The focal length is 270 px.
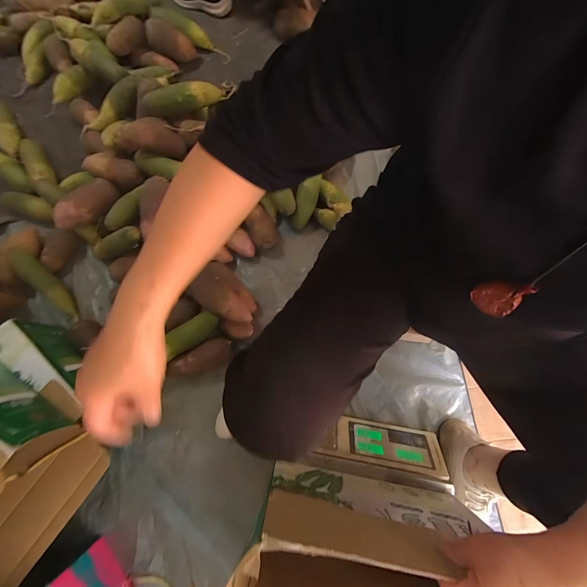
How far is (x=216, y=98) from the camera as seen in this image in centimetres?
71.0

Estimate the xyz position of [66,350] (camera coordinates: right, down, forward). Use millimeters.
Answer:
(-516, 130, 620)

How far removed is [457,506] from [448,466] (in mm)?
121

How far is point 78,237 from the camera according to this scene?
725 millimetres

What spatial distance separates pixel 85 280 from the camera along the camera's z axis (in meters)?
0.752

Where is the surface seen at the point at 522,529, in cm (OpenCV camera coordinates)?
(50.7, 52.3, 60.4)

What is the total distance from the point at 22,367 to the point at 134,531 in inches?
17.23

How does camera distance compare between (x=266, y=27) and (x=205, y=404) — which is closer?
(x=205, y=404)

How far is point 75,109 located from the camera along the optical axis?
823 mm

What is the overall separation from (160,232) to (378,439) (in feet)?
2.034

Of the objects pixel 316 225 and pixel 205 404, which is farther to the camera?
pixel 316 225

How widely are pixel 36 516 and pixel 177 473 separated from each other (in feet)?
0.807

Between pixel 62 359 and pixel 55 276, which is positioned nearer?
pixel 62 359

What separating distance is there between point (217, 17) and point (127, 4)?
1.062 ft

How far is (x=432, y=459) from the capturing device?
0.586m

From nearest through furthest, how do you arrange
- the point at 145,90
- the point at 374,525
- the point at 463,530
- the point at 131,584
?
the point at 374,525 → the point at 463,530 → the point at 131,584 → the point at 145,90

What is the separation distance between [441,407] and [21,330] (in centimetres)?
95.9

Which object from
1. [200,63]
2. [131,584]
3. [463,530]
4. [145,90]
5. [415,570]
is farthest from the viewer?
[200,63]

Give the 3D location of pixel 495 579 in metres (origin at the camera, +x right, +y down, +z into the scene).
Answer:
(0.196, 0.277, 0.264)

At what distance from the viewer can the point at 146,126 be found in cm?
66.4

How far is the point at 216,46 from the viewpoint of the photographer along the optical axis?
94.5cm

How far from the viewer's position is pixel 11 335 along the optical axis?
56.2cm

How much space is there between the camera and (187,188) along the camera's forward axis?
8.79 inches
